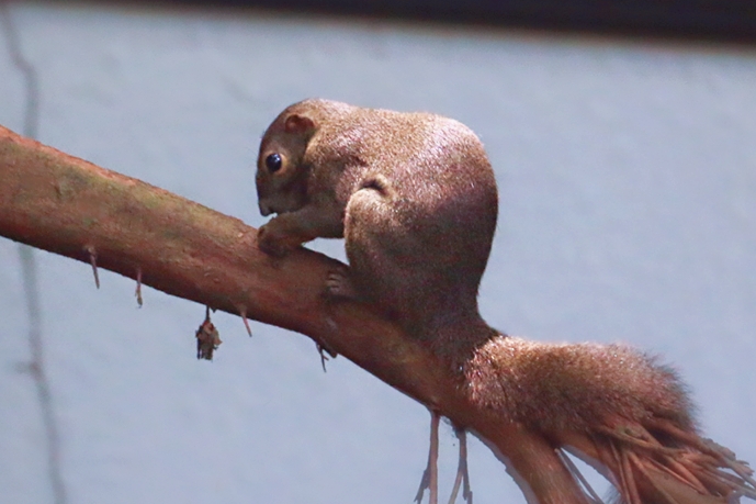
the squirrel @ (440, 267), width
a: 4.5 cm
b: 7.5 cm
Answer: b
From this vantage point, how far off is the squirrel @ (440, 267)?
a: 293.5 cm
b: 151.5 cm
c: 568.9 cm
d: 78.1 cm
Answer: d
